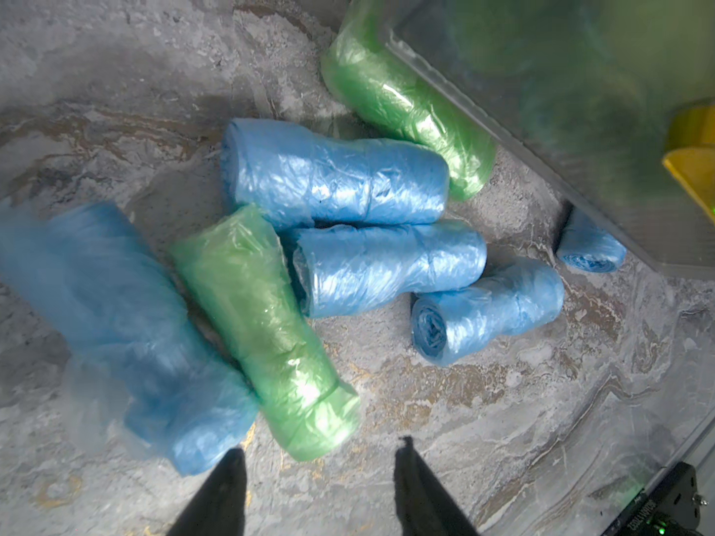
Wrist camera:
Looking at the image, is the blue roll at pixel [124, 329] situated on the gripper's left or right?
Left.
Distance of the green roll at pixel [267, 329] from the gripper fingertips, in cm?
About 5.6 centimetres.
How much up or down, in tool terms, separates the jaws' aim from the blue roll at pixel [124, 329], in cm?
Up: 2.5 centimetres.
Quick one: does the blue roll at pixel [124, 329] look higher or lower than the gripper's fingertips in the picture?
Higher.
